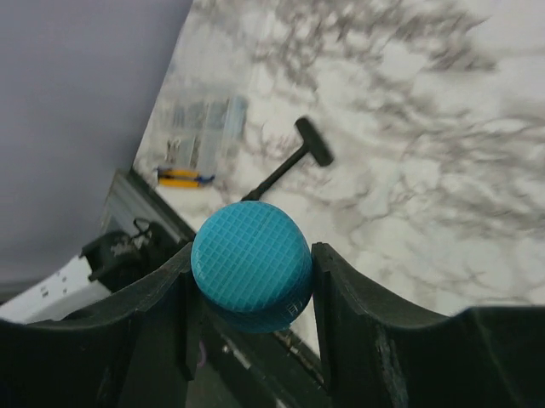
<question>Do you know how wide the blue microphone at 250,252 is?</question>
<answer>It measures about 3.6 centimetres.</answer>
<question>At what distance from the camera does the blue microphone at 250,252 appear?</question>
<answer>Maybe 10.1 centimetres.</answer>
